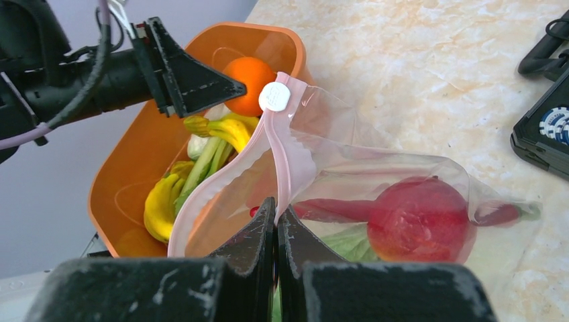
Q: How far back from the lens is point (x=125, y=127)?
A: Roughly 68.3 cm.
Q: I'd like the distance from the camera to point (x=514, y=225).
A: It's 32.2 cm away.
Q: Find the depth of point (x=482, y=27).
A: 44.4 cm.
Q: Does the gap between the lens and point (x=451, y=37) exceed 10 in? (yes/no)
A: yes
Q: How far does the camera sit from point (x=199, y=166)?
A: Approximately 52.4 cm.
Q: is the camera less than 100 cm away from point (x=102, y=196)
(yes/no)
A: yes
